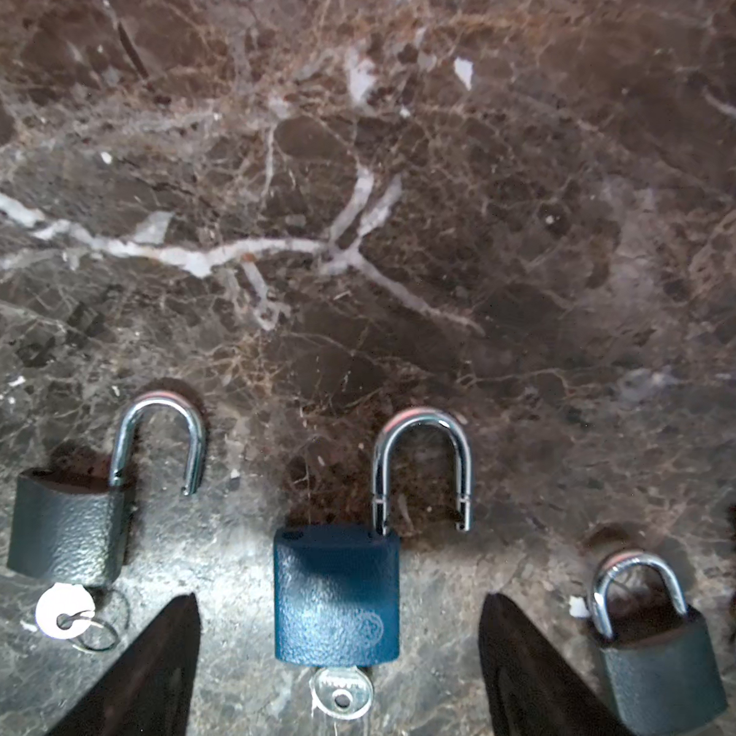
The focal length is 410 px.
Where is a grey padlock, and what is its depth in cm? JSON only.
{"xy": [657, 655], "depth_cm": 12.0}
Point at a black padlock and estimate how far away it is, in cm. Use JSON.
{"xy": [69, 530], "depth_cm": 12.2}
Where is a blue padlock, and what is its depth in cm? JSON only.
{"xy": [335, 560], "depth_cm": 11.8}
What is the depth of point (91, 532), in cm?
12.3
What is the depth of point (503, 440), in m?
0.128
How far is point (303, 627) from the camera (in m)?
0.120
